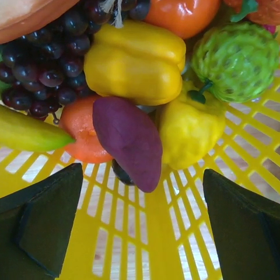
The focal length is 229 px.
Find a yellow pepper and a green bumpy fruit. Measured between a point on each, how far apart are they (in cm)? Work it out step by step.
Yellow pepper: at (136, 61), depth ≈ 17.3 cm
Green bumpy fruit: at (237, 58), depth ≈ 18.8 cm
Difference in the image plane ≈ 8.4 cm
Depth difference = 18.8 − 17.3 = 1.5 cm
Straight-line distance = √(difference in the image plane² + depth difference²) = √(8.4² + 1.5²) = 8.5 cm
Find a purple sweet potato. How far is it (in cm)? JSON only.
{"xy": [129, 140], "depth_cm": 18.0}
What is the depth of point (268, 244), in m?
0.069
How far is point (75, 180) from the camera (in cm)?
13.2
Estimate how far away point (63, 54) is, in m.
0.172
